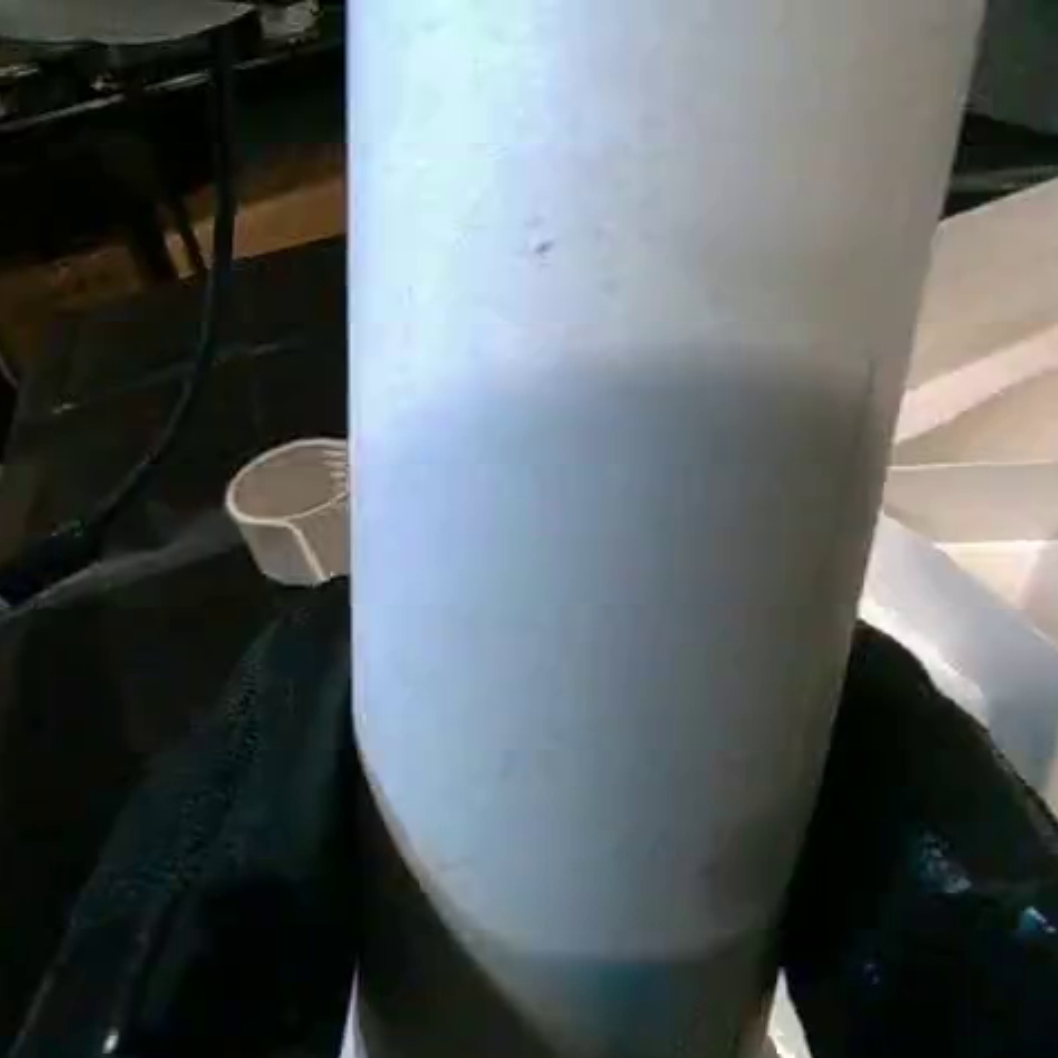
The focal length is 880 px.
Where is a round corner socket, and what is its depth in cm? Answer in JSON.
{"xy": [293, 503], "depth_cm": 36.4}
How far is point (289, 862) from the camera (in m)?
0.064
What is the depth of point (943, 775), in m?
0.068
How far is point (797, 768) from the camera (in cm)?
7.1
